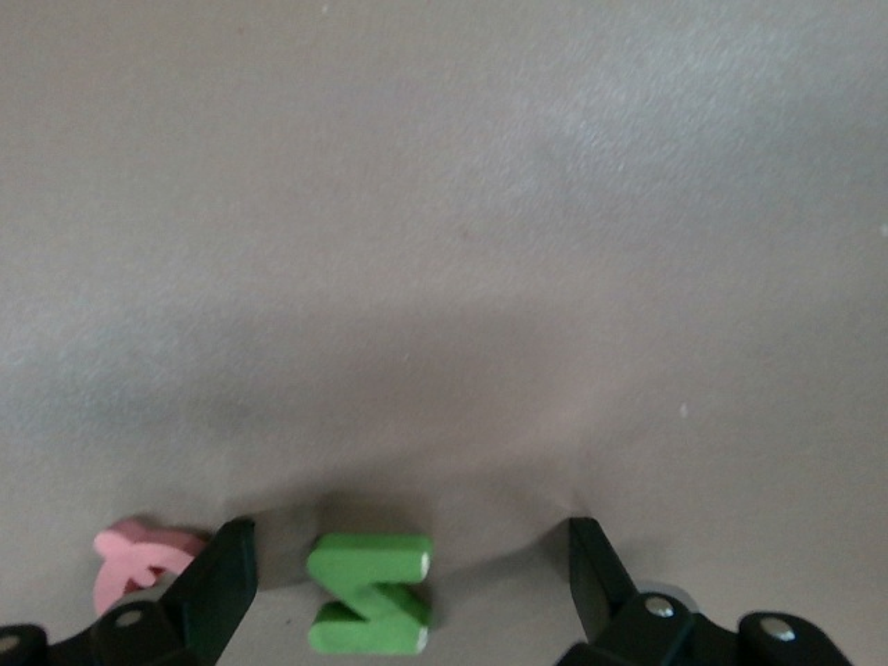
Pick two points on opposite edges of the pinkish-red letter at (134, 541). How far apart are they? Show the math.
Physical size ≈ 1.8 cm
Endpoints: (123, 520), (155, 581)
Size in pixels = √((155 - 123)² + (581 - 520)²) = 69 px
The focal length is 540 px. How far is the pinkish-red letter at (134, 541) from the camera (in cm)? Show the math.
Distance = focal length · physical size / size in pixels = 540 · 1.8 / 69 = 14.1 cm
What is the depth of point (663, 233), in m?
0.133
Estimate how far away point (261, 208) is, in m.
0.133
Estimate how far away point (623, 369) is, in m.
0.137
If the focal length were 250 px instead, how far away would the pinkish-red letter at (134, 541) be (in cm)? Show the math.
Distance = focal length · physical size / size in pixels = 250 · 1.8 / 69 = 6.5 cm
